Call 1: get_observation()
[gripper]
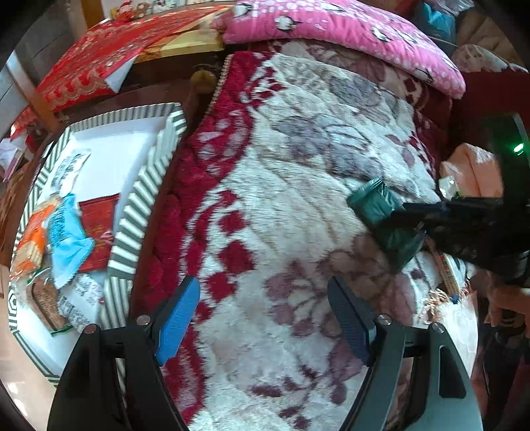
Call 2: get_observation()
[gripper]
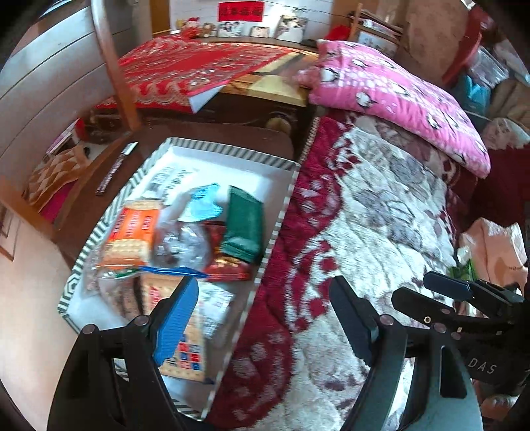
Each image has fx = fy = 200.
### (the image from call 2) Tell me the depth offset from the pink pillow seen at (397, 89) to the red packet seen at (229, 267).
-13.0 centimetres

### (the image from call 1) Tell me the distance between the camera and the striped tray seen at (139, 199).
14.7 centimetres

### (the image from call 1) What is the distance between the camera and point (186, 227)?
19.0 centimetres

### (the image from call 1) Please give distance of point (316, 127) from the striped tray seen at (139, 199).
22.1 centimetres

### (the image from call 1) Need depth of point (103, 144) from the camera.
20.1 centimetres

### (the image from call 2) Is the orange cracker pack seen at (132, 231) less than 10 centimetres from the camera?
nope

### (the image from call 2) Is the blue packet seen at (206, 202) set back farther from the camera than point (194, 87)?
nope

